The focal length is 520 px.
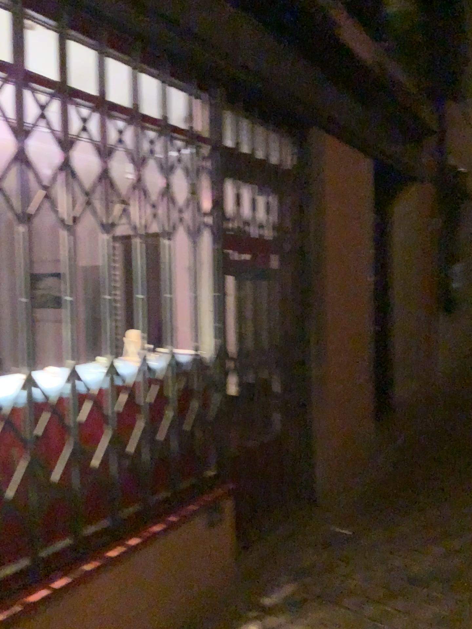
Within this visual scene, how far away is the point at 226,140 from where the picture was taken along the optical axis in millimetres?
2428

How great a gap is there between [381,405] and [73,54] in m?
3.82

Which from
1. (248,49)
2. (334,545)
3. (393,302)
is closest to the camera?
(248,49)

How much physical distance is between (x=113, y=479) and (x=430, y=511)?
6.20 ft

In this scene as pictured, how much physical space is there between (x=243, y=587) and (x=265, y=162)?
2.00 meters

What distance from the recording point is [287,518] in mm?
2795

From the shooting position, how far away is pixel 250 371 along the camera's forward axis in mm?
2777

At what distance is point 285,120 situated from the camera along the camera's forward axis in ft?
9.37

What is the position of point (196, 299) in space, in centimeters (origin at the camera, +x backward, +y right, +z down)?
(-226, -16, -3)

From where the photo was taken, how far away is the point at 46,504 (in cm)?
165

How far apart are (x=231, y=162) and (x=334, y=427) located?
1.83m

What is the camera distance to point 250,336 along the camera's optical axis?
2.77m

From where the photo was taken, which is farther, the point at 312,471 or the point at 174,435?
the point at 312,471

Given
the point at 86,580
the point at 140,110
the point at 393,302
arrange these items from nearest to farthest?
1. the point at 86,580
2. the point at 140,110
3. the point at 393,302

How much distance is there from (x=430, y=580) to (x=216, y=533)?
950mm

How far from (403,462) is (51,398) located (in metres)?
2.68

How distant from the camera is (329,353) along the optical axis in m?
3.28

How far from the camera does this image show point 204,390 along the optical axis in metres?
2.30

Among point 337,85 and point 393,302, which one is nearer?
point 337,85

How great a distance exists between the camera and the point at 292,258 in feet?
9.64

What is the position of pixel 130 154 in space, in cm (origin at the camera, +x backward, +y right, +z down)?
(-187, -37, -55)

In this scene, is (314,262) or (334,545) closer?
(334,545)

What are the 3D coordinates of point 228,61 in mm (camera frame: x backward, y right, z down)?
(-2271, -28, -1066)
